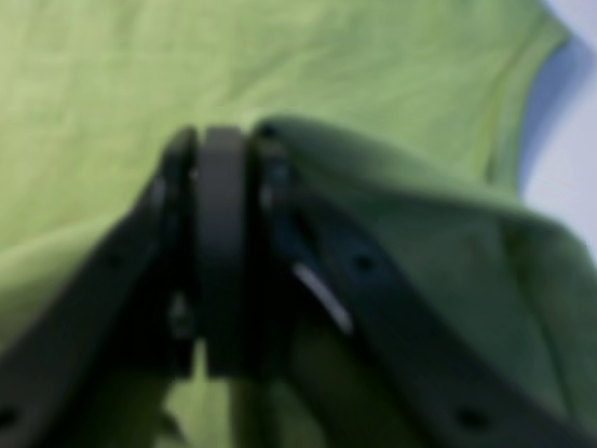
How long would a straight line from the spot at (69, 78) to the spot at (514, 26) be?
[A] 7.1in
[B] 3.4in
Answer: [A]
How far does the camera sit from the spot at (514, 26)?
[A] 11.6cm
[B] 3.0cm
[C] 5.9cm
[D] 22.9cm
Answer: [D]
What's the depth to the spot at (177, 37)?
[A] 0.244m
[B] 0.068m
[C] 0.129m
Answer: [A]
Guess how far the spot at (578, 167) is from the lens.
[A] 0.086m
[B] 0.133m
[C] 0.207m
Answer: [C]
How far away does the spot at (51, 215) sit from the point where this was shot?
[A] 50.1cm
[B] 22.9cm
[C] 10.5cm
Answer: [B]
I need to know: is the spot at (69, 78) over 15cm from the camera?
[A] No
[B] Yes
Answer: [B]
